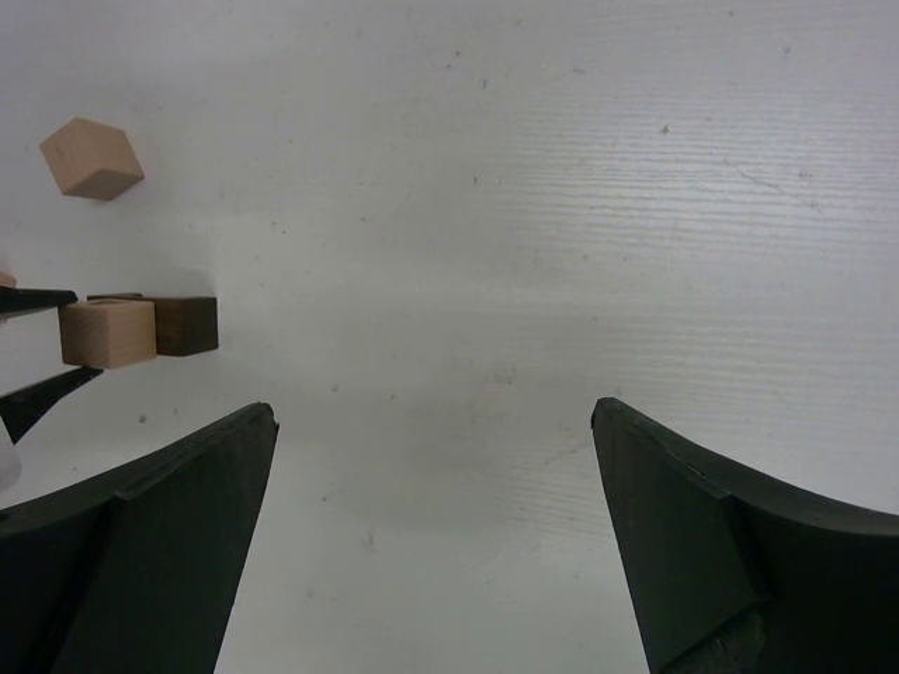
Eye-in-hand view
Q: 3 cm: is the tan cube located at x=89, y=155 wider than that? Reply YES or NO.
A: YES
